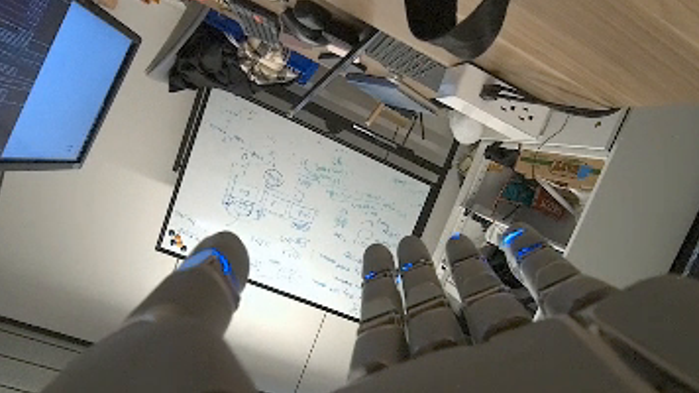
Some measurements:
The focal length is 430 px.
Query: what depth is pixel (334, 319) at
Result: 249.1 centimetres
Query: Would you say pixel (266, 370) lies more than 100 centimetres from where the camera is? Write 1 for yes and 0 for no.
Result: 1
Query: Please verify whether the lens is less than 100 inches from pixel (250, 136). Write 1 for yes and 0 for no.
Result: 1
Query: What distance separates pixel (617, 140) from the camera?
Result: 156.6 centimetres
